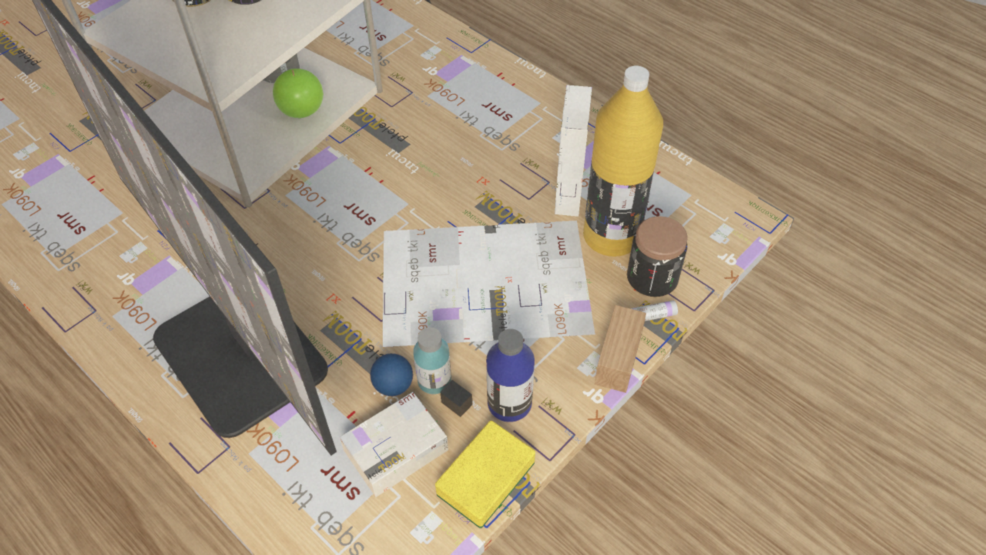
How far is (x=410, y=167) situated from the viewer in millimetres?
1441

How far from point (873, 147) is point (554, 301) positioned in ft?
6.034

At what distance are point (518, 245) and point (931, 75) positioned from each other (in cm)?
218.3

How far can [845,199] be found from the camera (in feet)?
8.478

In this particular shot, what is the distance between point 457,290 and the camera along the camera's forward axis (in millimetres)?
1292

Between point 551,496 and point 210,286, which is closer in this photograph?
point 210,286

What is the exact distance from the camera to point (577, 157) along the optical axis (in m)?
1.275

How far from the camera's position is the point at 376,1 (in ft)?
5.600

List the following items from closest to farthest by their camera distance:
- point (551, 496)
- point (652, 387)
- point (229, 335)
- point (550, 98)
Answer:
point (229, 335)
point (550, 98)
point (551, 496)
point (652, 387)

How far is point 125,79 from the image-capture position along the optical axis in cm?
157.7

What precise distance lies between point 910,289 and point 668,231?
4.792 feet

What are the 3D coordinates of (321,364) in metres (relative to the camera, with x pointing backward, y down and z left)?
(-1.206, 0.119, 0.233)

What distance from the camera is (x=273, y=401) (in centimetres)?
117.3

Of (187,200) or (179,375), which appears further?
(179,375)

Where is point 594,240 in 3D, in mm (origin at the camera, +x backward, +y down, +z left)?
(-1319, -54, -150)

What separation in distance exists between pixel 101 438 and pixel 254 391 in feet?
3.826

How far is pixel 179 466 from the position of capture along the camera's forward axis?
44.43 inches
